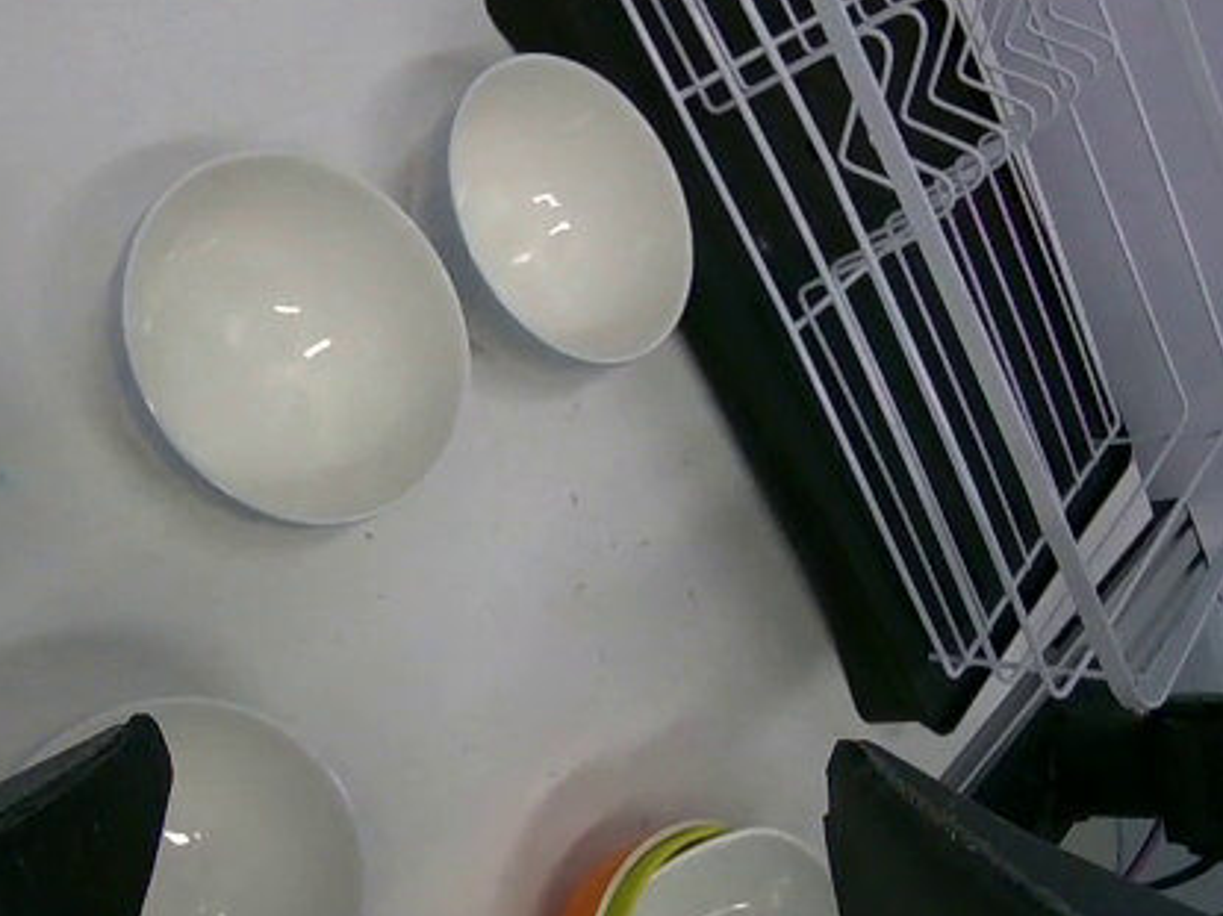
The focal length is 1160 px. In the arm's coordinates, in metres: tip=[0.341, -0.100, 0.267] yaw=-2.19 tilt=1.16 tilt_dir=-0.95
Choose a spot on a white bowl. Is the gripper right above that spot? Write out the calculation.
White bowl: at (296, 349)
Spot straight below the gripper: (18, 788)
Gap right in the picture ≈ 0.071 m
Gap up in the picture ≈ 0.152 m
Picture right, in the arm's axes = (cos(yaw), sin(yaw)) = (cos(-2.19), sin(-2.19)) = (-0.580, -0.814)
Picture up, in the arm's axes = (-sin(yaw), cos(yaw)) = (0.814, -0.580)
Move = gap right * picture right + gap up * picture up = 0.071 * (-0.580, -0.814) + 0.152 * (0.814, -0.580) = (0.083, -0.146) m
New position = tip + move = (0.341, -0.100) + (0.083, -0.146) = (0.424, -0.246) m
Length of the move = sqrt(0.083^2 + (-0.146)^2) = 0.168 m
Lined up (within 0.02 m)? 0.168 >= 0.02, so no
